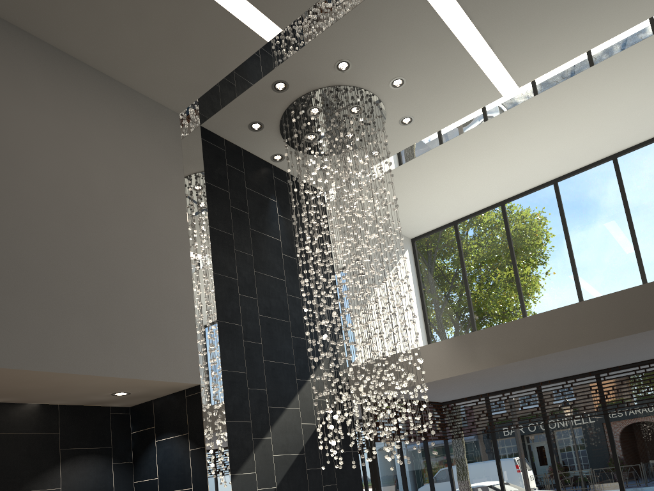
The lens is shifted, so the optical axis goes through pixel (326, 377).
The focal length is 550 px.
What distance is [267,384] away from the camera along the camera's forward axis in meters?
6.44

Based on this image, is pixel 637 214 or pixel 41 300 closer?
pixel 41 300

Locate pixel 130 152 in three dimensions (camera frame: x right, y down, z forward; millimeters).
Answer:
(-1993, -2286, 5589)

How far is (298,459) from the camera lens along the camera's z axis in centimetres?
658

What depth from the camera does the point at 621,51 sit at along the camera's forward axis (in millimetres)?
6267

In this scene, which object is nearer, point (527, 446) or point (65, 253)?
point (65, 253)

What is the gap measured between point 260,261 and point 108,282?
2.17 meters

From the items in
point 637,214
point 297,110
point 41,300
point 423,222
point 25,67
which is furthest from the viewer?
point 423,222

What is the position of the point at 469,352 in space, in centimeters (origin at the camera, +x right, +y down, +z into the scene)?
(181, -32, 698)

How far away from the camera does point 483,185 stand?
8674 millimetres

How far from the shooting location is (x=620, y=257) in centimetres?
810

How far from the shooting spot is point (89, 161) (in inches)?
204

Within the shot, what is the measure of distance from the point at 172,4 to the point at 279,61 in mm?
1183

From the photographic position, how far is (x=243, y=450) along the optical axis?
233 inches

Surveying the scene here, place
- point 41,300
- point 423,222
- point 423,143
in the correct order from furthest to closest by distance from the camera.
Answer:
point 423,222
point 423,143
point 41,300

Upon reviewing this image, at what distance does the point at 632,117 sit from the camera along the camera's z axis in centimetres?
737

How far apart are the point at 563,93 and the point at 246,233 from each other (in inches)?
166

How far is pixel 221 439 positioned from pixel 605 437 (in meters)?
5.67

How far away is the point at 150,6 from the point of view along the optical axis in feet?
15.9

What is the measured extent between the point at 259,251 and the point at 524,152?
13.7 ft

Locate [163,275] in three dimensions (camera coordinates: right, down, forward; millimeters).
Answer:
(-1659, -1033, 5578)

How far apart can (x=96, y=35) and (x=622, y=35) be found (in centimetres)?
538

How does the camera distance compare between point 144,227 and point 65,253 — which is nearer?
point 65,253
